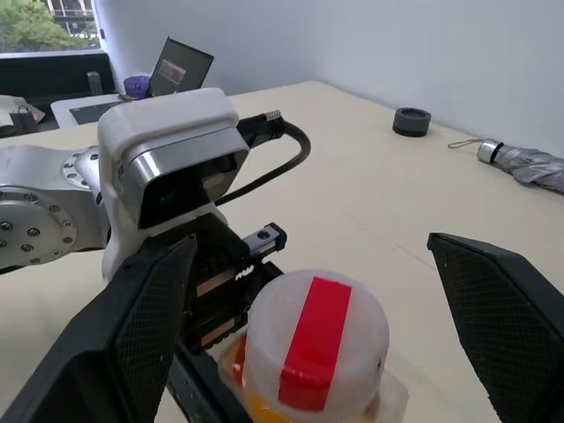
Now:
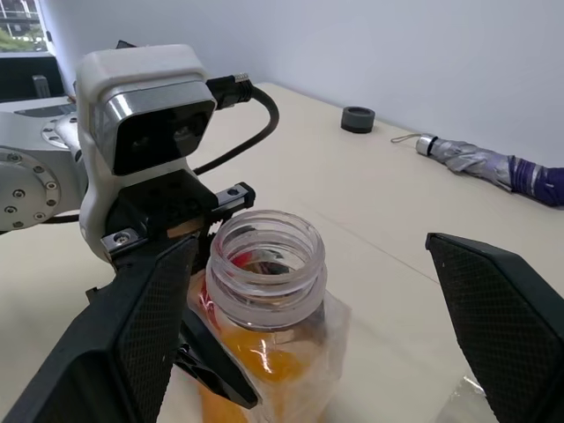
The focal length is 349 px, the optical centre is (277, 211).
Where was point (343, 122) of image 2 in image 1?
[395, 125]
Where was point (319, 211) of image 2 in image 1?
[369, 228]
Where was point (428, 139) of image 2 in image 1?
[492, 146]
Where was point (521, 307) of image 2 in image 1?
on the gripper
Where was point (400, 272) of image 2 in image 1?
hidden
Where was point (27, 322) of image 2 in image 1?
hidden
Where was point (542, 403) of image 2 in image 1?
on the gripper
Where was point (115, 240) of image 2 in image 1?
hidden
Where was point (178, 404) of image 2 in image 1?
out of view
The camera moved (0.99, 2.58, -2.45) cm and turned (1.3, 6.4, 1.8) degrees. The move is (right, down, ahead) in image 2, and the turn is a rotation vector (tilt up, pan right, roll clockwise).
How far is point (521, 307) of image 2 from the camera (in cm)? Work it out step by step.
Same point in image 1: it moves with the camera, so can't triangulate
Depth ≈ 6.6 cm
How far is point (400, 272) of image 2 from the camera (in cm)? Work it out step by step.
Same point in image 1: hidden, so can't triangulate
Depth ≈ 35.7 cm
